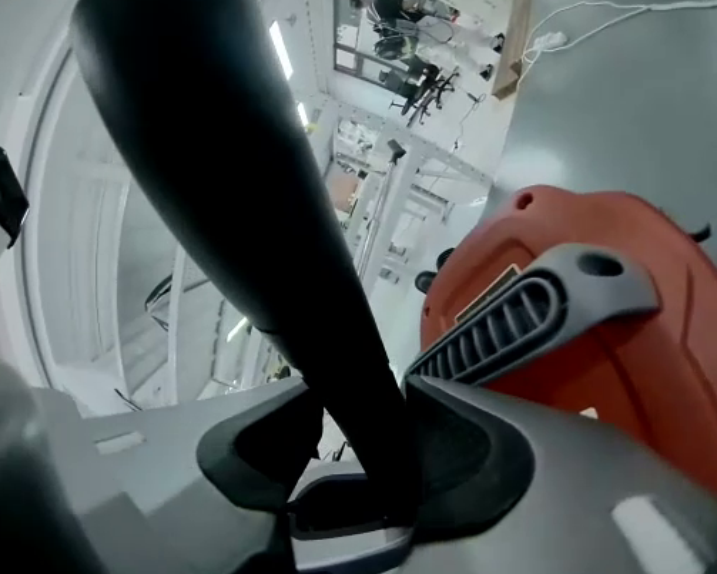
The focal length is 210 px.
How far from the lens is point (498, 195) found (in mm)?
716

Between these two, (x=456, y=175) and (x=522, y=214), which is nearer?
(x=522, y=214)

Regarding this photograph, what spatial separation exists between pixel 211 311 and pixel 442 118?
145.40 inches

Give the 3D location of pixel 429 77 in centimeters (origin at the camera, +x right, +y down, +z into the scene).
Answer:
(114.6, -335.8, 245.0)

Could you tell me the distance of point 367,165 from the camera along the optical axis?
1262mm

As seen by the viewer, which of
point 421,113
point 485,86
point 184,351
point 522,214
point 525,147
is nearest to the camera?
point 522,214

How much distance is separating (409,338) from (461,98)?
304.2 centimetres

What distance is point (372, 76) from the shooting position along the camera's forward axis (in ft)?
12.232

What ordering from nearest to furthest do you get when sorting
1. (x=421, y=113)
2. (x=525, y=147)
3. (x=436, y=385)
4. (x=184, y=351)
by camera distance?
(x=436, y=385)
(x=525, y=147)
(x=184, y=351)
(x=421, y=113)

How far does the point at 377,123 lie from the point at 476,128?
1.568 m

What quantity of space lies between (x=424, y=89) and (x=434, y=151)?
137.15 inches

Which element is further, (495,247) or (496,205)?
(496,205)

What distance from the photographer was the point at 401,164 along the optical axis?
84.0 cm

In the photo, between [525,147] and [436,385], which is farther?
[525,147]

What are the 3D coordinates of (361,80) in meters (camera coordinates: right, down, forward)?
(0.045, -4.934, 3.840)

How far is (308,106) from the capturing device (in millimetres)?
663

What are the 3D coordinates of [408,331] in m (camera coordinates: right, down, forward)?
(0.334, 0.300, 1.416)

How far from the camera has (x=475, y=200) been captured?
106.0cm

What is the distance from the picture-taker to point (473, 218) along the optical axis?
1025mm

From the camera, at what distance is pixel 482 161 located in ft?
4.468

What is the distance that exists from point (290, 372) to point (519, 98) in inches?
70.70

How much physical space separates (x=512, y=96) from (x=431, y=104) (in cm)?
298.1

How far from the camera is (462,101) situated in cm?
199.1
